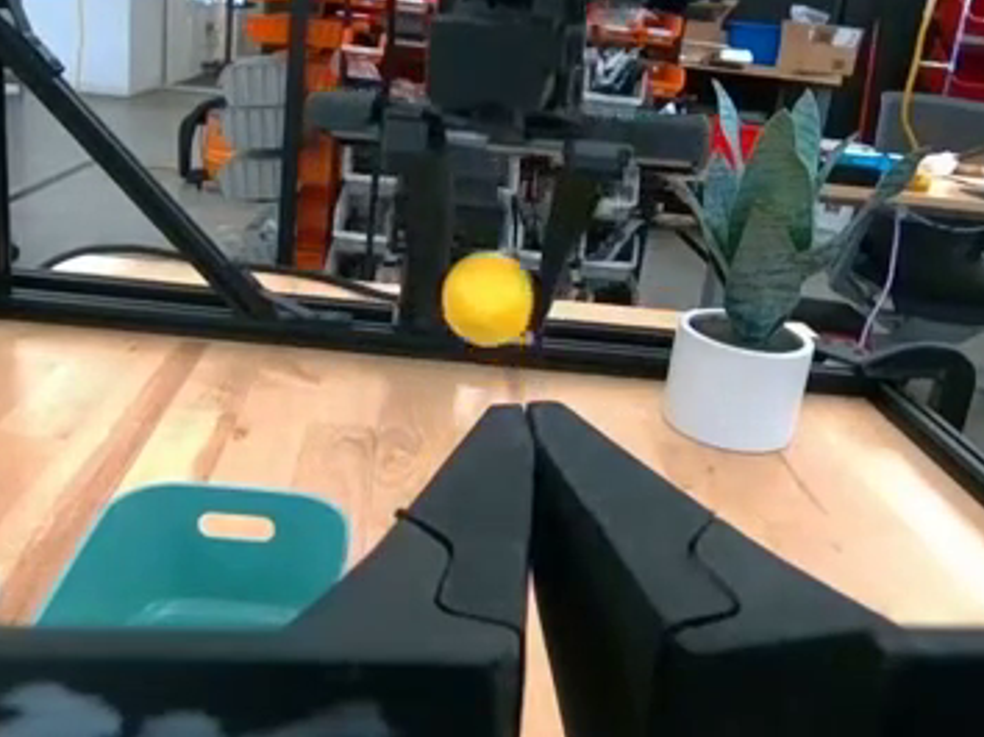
Q: Please say distance from gripper finger tip until the lemon.
(A) 71.9 cm
(B) 45.6 cm
(C) 113.4 cm
(D) 28.9 cm
A: D
